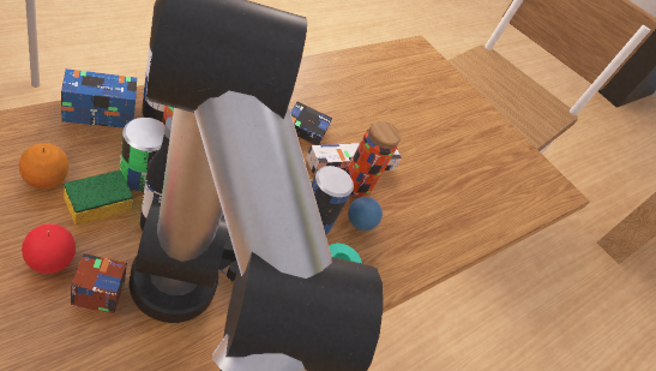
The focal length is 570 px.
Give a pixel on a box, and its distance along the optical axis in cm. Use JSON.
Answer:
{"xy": [97, 99], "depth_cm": 96.5}

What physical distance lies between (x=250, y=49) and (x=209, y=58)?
0.100ft

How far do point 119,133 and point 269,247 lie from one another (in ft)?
2.249

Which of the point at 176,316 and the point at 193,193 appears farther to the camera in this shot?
the point at 176,316

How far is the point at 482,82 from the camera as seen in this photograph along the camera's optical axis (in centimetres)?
199.0

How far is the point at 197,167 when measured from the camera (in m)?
0.540

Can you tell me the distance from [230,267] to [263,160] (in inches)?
19.27

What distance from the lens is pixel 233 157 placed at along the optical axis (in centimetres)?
43.3

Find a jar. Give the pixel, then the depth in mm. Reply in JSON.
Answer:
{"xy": [372, 156], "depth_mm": 1023}

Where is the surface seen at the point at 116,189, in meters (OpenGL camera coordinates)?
(-0.337, -0.006, -0.894)

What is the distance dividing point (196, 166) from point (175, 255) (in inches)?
8.96

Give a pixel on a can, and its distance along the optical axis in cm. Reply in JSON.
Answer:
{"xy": [331, 193], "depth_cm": 92.2}

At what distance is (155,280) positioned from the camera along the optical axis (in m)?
0.807

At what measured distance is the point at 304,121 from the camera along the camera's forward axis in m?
1.158

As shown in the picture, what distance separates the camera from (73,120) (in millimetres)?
993

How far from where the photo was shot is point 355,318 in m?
0.438

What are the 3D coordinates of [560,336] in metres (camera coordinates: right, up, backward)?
(0.774, -0.505, -1.993)

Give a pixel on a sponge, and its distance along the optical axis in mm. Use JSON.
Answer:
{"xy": [97, 197], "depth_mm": 873}

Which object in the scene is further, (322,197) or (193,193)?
(322,197)

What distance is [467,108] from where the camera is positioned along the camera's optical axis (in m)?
1.419
